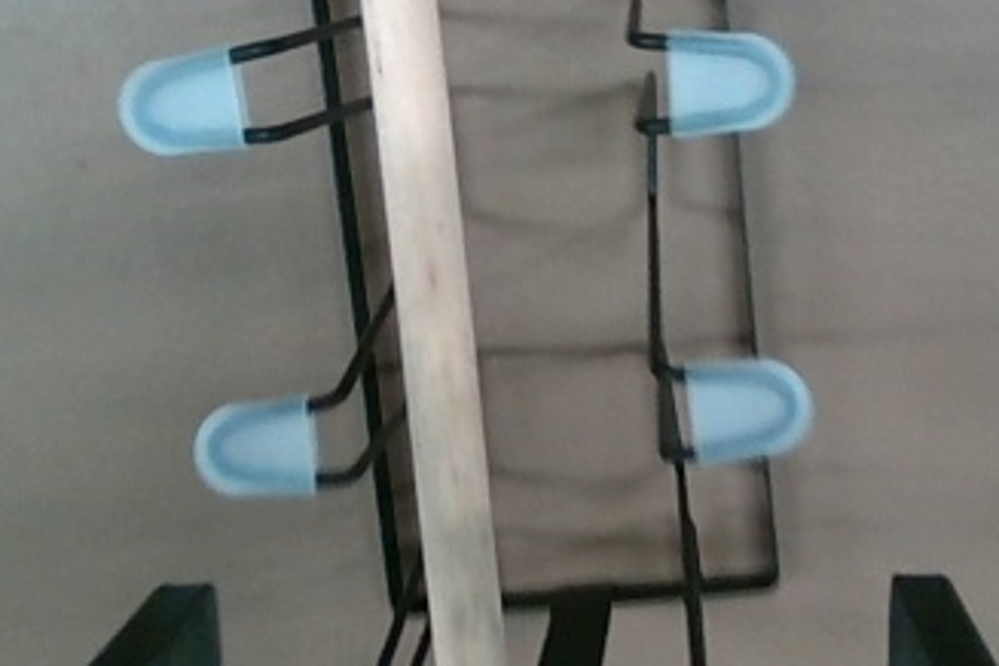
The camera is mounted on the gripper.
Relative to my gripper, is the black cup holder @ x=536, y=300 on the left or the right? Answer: left
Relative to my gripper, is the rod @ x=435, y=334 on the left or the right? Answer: left
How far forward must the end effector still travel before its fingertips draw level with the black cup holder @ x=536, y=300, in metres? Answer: 0.232
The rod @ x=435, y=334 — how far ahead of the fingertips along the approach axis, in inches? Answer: 1.8
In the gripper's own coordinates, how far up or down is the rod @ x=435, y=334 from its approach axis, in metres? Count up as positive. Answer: 0.028
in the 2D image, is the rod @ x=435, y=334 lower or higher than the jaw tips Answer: higher
